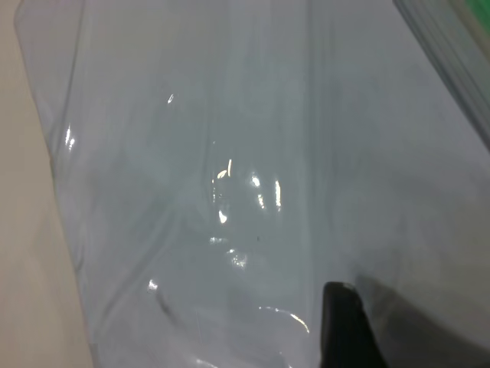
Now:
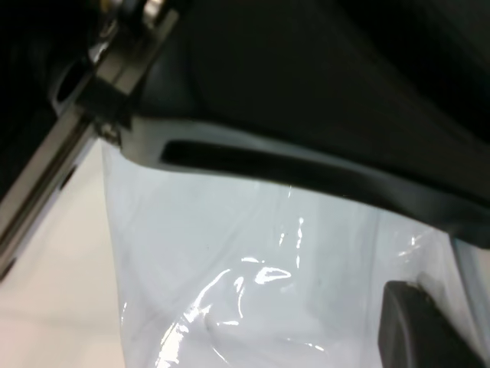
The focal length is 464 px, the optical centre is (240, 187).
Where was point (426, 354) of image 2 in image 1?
on the gripper
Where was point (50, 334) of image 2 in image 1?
out of view
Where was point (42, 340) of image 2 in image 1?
out of view
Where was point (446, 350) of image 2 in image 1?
on the gripper
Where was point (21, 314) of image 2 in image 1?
out of view
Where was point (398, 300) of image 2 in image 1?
on the gripper
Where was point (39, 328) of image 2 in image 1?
out of view
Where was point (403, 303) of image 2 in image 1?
on the gripper
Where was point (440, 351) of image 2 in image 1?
on the gripper
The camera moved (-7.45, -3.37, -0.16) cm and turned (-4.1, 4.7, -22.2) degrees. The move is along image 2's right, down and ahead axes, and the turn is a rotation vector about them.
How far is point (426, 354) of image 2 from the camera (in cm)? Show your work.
In image 1: it moves with the camera, so can't triangulate
Depth ≈ 9.0 cm
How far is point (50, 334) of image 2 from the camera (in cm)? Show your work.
In image 1: out of view, so can't triangulate
Depth ≈ 28.9 cm
